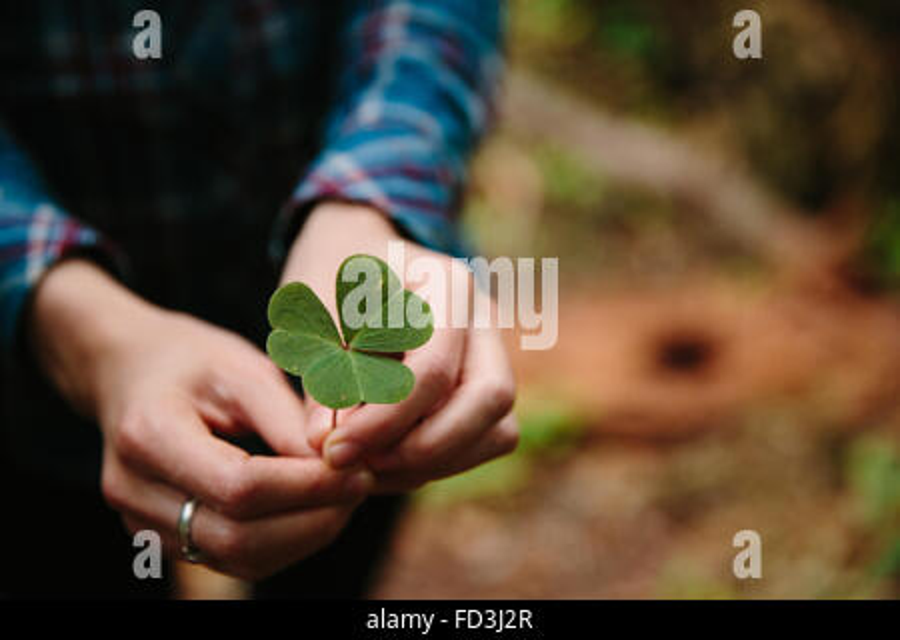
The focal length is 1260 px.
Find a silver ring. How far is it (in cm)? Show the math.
Position in the image: (187, 529)
Edges: (187, 501), (191, 561)
Size in the image = √((191 − 187)² + (561 − 501)²) = 60 px
Physical size ≈ 1.9 cm
Distance = focal length × physical size / size in the image = 1260 × 1.9 / 60 = 39.9 cm
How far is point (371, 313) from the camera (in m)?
0.368
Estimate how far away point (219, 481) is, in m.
0.376
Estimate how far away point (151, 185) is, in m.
0.508
